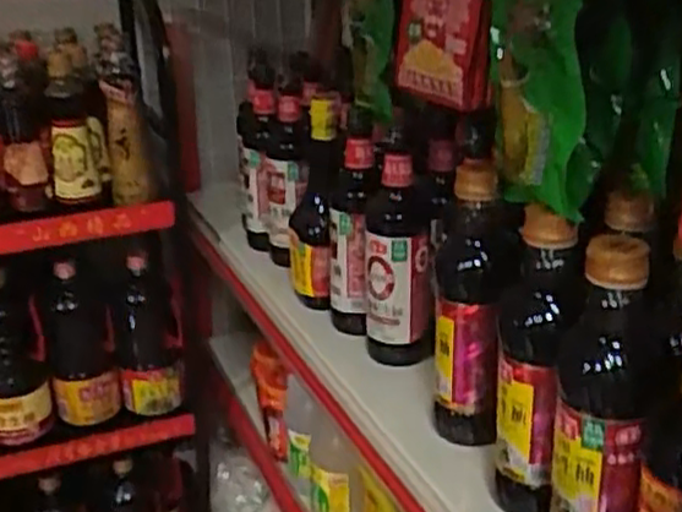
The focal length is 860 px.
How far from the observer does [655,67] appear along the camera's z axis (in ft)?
2.007

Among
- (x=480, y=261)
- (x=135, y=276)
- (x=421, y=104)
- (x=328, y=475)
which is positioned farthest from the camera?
(x=135, y=276)

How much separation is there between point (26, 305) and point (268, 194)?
15.93 inches

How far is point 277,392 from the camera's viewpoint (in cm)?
125.5

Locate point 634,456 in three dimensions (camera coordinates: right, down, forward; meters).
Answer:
(0.210, 0.143, 0.620)

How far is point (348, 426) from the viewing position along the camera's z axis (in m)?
0.940

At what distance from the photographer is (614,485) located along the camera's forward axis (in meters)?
0.629

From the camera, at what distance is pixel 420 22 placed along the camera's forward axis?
2.626ft

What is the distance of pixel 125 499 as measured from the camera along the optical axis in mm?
1480

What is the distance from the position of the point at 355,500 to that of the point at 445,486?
0.995 feet

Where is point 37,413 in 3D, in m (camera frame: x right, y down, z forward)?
(-0.469, 0.243, 1.320)

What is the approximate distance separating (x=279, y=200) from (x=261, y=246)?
7.14 inches

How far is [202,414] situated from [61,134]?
636 mm

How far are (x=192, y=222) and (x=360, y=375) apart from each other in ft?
1.548

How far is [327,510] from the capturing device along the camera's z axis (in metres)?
1.171

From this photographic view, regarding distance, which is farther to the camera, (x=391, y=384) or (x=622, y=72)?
(x=391, y=384)

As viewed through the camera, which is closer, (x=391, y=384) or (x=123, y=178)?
(x=391, y=384)

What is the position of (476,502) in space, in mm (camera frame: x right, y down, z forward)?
(125, 227, 794)

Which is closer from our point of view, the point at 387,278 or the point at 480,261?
the point at 480,261

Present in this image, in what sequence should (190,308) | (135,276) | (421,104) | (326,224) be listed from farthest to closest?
(190,308) → (135,276) → (326,224) → (421,104)

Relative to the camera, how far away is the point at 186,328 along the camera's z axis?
160.2 cm

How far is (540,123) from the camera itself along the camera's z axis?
25.16 inches

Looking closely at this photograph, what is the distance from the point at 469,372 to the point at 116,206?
2.017 ft
